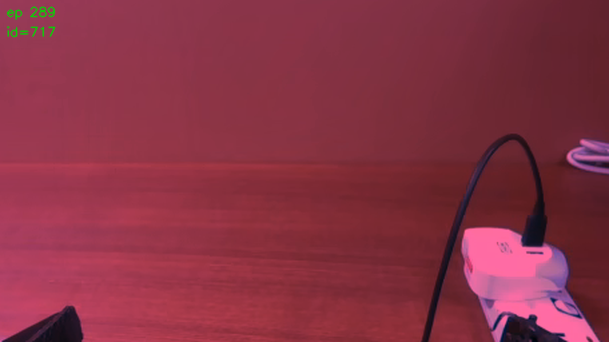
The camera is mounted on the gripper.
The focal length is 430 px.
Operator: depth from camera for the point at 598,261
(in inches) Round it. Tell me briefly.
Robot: Somewhere near 16 in.
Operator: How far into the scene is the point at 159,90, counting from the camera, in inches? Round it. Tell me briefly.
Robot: 24 in or so.
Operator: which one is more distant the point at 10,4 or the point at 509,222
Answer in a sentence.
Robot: I'd go with the point at 10,4.
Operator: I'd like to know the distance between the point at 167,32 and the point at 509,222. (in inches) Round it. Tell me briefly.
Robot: Looks like 19 in.
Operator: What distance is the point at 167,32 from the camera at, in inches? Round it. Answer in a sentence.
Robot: I'd say 23 in.
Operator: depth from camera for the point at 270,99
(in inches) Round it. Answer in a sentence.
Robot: That's 24 in.
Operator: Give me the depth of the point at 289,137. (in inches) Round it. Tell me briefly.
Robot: Roughly 25 in from the viewpoint.
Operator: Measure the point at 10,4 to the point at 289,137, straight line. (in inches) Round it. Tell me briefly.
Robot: Straight line: 17 in.
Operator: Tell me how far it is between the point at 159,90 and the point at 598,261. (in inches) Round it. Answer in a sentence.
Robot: It's about 22 in.
